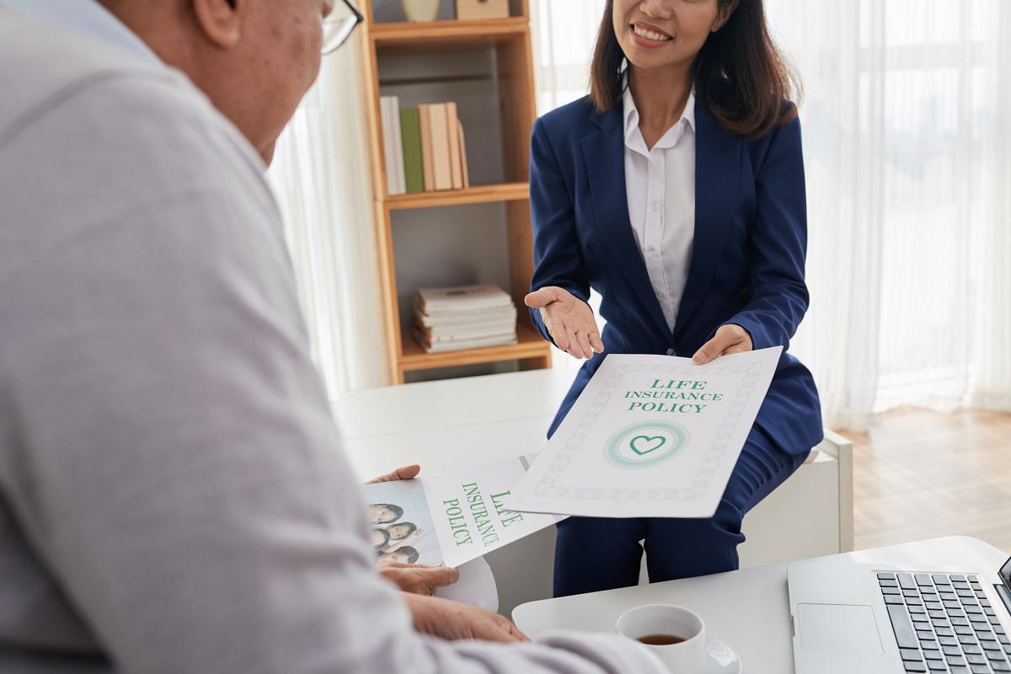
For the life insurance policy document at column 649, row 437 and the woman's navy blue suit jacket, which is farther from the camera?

The woman's navy blue suit jacket lies farther out.

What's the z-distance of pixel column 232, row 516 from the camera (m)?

Pixel column 232, row 516 sits about 1.17 m away.

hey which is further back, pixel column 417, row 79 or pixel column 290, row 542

Pixel column 417, row 79, I'd say.

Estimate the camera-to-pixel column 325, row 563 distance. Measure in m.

Roughly 1.19 m from the viewpoint.

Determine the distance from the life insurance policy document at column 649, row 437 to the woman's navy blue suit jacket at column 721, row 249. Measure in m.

I'd say 0.50 m.

